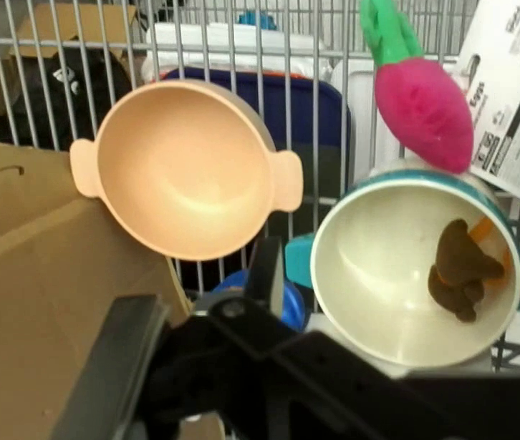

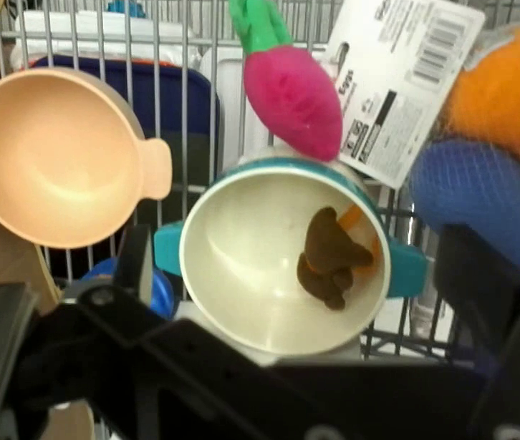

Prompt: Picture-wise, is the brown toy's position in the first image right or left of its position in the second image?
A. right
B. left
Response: A.

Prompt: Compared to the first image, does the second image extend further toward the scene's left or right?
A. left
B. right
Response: B.

